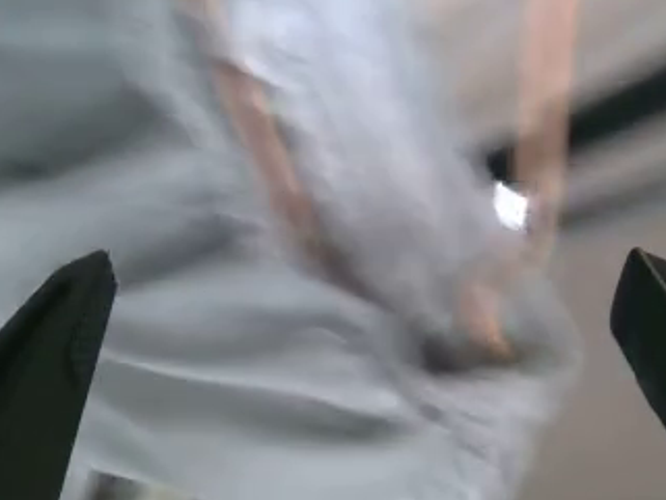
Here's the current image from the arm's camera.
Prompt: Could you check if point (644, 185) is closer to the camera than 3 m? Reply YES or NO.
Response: YES.

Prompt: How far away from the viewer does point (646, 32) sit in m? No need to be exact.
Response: 1.1

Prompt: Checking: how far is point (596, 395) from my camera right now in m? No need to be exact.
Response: 1.3

